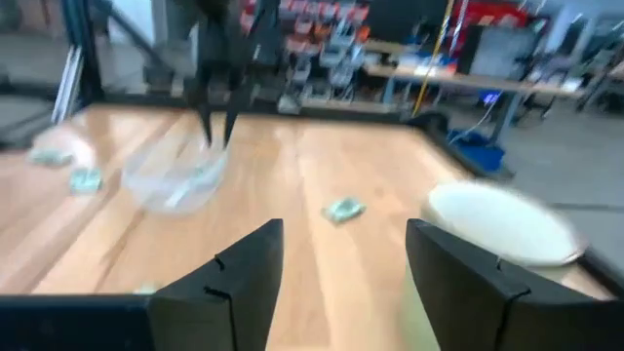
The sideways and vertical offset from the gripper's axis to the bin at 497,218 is 10.6 cm to the right and 3.8 cm down.
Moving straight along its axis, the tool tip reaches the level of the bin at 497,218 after 8.1 cm.
